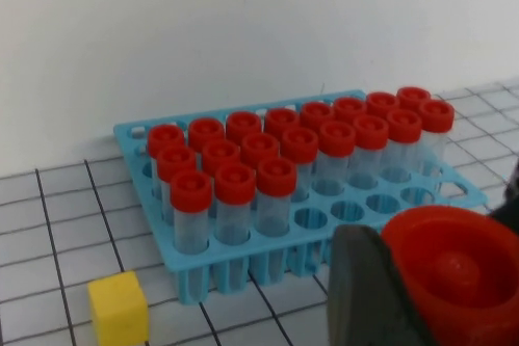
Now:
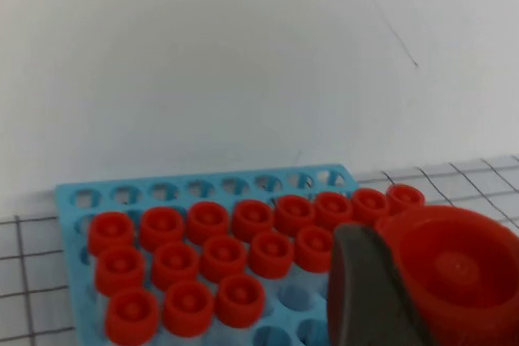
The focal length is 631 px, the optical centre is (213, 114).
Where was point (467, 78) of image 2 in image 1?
[469, 3]
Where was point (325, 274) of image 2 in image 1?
[346, 158]
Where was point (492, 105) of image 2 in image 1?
[497, 27]
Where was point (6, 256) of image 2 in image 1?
[82, 188]
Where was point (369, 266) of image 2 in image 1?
on the gripper
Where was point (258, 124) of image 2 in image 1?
[283, 60]
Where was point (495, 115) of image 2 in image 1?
[501, 37]
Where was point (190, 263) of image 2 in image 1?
[233, 152]
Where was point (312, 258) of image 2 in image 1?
[335, 144]
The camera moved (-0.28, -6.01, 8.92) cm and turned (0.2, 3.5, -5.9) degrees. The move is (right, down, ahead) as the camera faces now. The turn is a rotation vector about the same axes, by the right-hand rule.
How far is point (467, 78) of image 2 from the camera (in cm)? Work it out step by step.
In image 1: (469, 3)
Lens distortion: small
Without the rotation = (469, 3) rotated by (-0.2, -3.5, 5.9) degrees = (435, 32)
Disparity in y = 32 - 78 = -46 px
Pixels from centre = 32 - 114 = -82 px
Depth = (focal length * move down - pixels from centre * move ahead) / disparity = (631 * (-6.01) - (-82) * 8.92) / (-46) = (-3792.31 - (-731.44)) / (-46) = -3060.87 / (-46) = 66.5 cm
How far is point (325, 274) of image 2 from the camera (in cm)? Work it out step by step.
In image 1: (346, 158)
Lens distortion: small
Without the rotation = (346, 158) rotated by (-0.2, -3.5, 5.9) degrees = (301, 171)
Disparity in y = 171 - 274 = -103 px
Pixels from centre = 171 - 114 = 57 px
Depth = (focal length * move down - pixels from centre * move ahead) / disparity = (631 * (-6.01) - 57 * 8.92) / (-103) = (-3792.31 - 508.44) / (-103) = -4300.75 / (-103) = 41.8 cm
